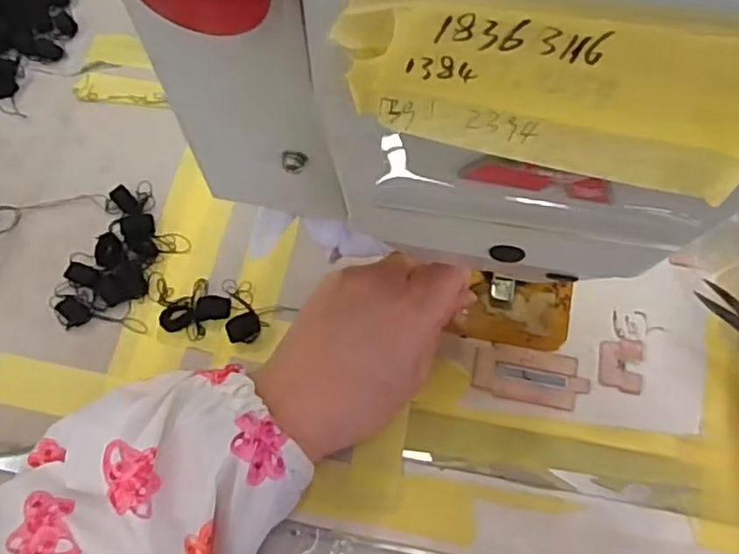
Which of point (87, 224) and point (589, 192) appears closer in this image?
point (589, 192)

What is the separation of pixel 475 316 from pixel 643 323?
87 millimetres

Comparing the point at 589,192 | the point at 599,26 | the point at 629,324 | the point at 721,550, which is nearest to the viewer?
the point at 599,26

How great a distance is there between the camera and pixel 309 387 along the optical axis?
0.266 meters

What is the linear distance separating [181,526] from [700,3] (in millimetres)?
231

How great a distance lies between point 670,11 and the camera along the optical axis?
10.7 centimetres

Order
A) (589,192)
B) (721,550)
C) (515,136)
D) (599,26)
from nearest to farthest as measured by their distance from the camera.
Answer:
(599,26)
(515,136)
(589,192)
(721,550)

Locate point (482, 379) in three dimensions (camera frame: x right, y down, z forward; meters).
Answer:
(0.057, 0.051, 0.322)

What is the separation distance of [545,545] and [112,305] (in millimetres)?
244

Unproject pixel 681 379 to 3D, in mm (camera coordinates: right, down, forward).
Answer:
(156, 51, 322)

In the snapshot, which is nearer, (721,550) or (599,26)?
(599,26)

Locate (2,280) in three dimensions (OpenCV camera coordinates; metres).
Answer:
(-0.196, 0.002, 0.345)

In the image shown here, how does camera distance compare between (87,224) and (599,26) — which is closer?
(599,26)

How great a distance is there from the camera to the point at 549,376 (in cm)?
32.3

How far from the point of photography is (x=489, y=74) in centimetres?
12.5

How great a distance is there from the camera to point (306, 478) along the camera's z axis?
26.9 centimetres

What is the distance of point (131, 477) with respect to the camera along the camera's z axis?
23.8 cm

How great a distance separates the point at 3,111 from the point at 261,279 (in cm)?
19.8

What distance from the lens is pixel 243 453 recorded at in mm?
245

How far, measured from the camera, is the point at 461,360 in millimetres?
326

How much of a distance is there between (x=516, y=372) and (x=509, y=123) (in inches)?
8.33

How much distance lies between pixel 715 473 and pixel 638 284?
98mm

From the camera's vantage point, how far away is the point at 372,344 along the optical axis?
26.3 cm
